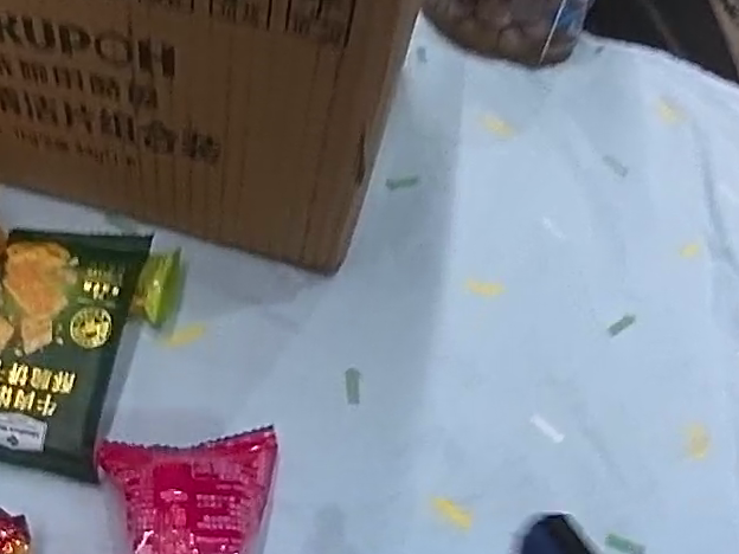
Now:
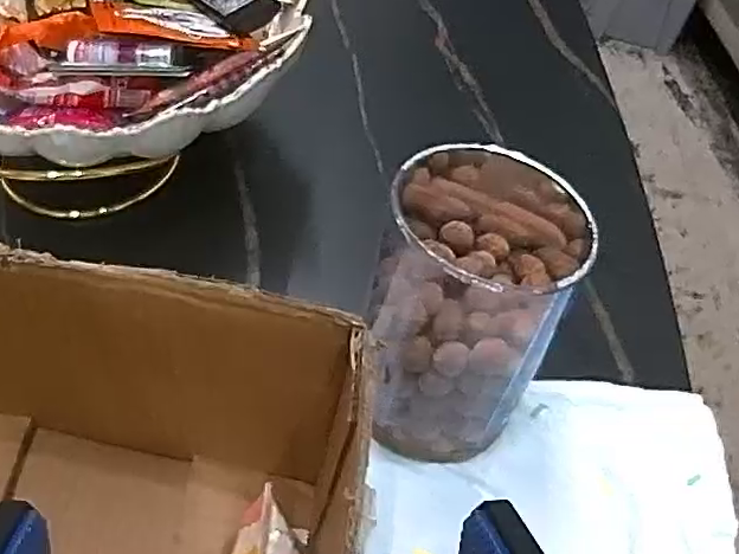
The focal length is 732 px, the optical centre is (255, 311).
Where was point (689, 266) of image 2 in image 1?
hidden
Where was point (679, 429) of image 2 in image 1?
out of view
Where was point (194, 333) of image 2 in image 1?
out of view
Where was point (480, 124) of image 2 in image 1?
out of view
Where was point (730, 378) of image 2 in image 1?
out of view
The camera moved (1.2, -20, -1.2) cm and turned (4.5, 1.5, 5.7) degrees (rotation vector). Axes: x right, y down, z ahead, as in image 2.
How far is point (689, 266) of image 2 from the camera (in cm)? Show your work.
Same point in image 1: hidden, so can't triangulate
Depth by eye ~ 103.0 cm
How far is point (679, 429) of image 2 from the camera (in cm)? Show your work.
Same point in image 1: out of view, so can't triangulate
Depth by eye ~ 39.5 cm
